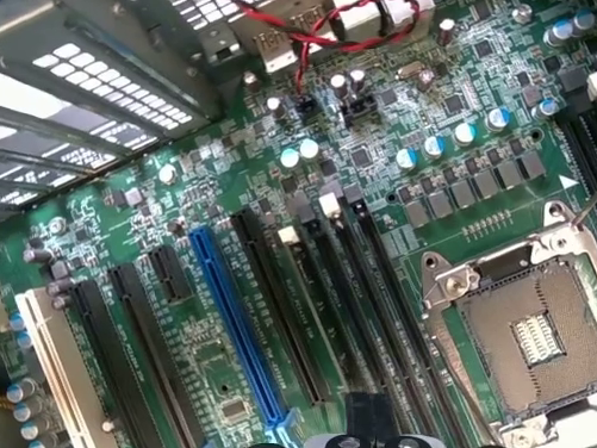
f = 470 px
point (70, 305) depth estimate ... 22.1 centimetres
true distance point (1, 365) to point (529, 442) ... 24.3 centimetres
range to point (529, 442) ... 18.7 centimetres
